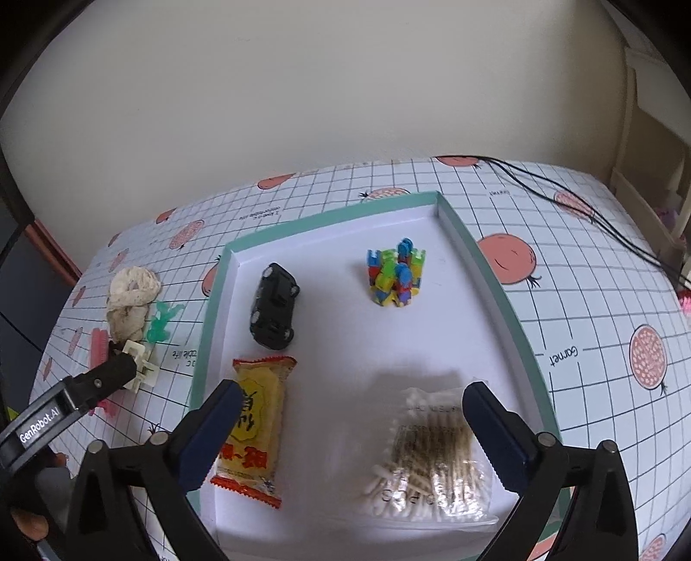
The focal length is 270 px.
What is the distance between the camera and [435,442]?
0.11 metres

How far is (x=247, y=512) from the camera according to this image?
5.18 inches

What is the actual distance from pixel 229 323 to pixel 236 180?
343mm

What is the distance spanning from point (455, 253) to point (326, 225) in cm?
12.9

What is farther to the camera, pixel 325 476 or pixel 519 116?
pixel 519 116

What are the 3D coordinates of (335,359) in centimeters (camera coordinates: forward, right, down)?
(18.9, -1.0, 4.0)

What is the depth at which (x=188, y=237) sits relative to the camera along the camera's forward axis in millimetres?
363

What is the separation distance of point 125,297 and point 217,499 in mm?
264

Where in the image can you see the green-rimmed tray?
(475, 242)

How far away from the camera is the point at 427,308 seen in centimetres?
19.8

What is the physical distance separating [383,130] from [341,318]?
331mm

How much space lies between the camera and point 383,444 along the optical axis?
0.487 ft

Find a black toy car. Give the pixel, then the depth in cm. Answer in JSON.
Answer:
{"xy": [275, 307], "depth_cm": 20.2}

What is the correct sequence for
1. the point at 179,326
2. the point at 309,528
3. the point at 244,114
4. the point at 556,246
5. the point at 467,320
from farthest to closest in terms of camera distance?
the point at 244,114
the point at 179,326
the point at 556,246
the point at 467,320
the point at 309,528

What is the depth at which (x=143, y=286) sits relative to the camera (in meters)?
0.28

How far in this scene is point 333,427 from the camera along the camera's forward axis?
0.528 ft

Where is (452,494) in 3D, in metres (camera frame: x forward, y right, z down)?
(0.099, 0.051, 0.093)

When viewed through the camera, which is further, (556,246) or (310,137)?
(310,137)

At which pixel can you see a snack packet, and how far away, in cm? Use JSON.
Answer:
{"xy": [255, 425], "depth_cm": 14.3}

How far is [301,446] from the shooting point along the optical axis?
0.515 feet
